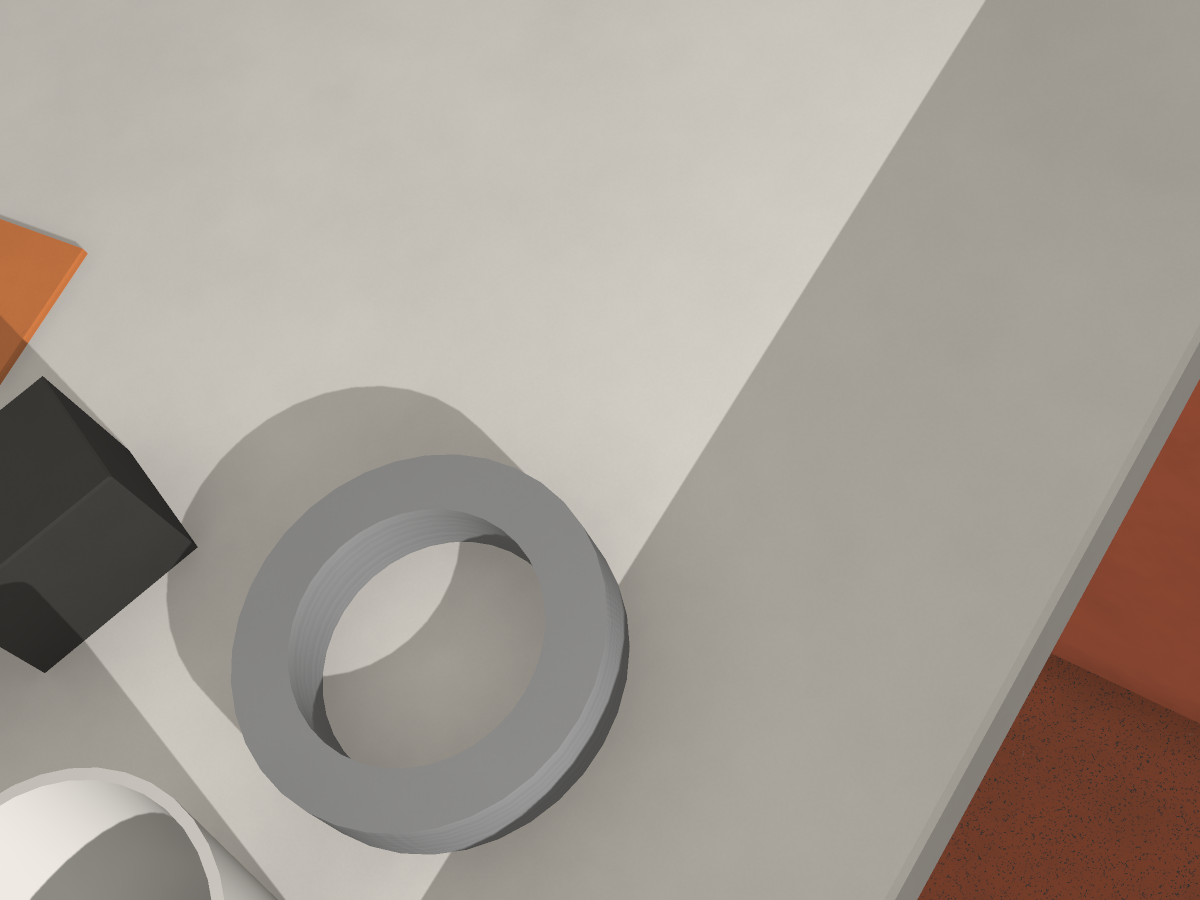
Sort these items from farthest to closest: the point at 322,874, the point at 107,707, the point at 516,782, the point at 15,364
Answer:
1. the point at 15,364
2. the point at 107,707
3. the point at 322,874
4. the point at 516,782

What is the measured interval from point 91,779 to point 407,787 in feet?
0.280

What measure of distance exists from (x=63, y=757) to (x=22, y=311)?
0.167m

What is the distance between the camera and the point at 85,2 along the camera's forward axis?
651 mm

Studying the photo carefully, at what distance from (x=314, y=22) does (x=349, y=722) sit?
271 mm

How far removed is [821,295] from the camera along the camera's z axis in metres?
0.503

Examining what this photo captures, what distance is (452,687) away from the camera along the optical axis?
0.478 meters

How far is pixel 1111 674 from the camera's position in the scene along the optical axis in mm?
1269

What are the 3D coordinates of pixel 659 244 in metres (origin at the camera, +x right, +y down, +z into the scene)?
(0.019, -0.065, 0.527)

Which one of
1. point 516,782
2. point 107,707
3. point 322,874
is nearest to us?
point 516,782

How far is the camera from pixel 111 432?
1.814 feet

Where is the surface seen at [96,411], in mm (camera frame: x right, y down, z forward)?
(-169, -13, 559)

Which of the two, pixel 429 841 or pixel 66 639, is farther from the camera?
pixel 66 639

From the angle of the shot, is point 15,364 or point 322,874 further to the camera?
point 15,364

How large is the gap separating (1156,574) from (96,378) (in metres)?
0.721

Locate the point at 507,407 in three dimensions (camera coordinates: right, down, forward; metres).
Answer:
(-0.029, -0.013, 0.515)

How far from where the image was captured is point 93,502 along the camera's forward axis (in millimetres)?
480

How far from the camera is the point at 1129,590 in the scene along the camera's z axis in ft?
3.609

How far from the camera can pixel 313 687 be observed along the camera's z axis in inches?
19.00

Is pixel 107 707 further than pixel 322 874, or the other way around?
pixel 107 707

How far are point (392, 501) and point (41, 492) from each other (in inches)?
3.99

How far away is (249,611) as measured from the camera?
1.573 feet

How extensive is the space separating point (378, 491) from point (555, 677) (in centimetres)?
8.3
